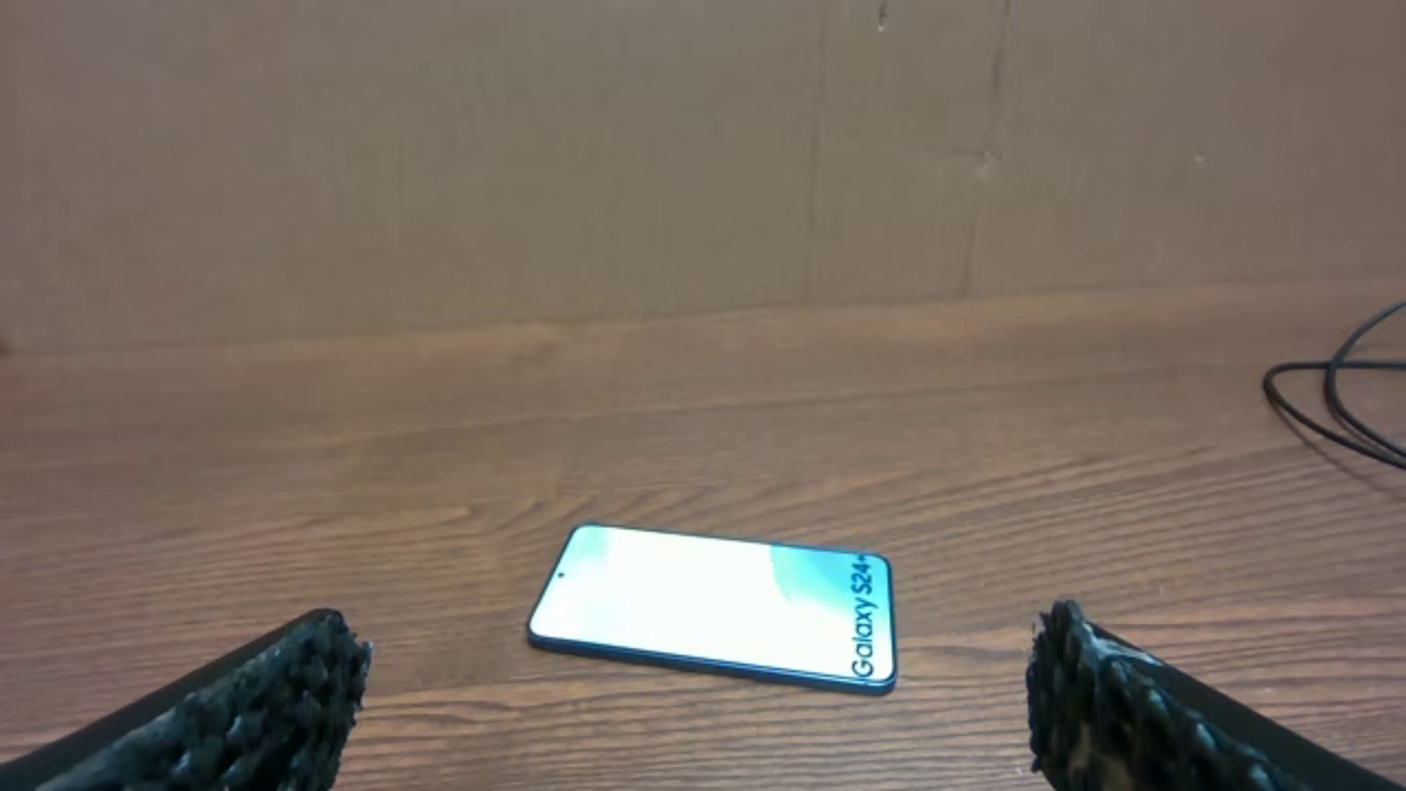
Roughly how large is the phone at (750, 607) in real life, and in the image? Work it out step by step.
Physical span ≈ 15.6 cm
Endpoints: (547, 581), (895, 627)
Span in the image = √((895 - 547)² + (627 - 581)²) = 351 px
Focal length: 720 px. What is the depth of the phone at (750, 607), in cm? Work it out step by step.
Depth = focal length · physical span / span in the image = 720 · 15.6 / 351 = 32.0 cm
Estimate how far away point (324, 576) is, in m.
0.349
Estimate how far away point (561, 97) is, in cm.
53.5
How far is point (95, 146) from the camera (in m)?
0.518
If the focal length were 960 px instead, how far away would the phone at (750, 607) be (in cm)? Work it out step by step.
Depth = focal length · physical span / span in the image = 960 · 15.6 / 351 = 42.7 cm
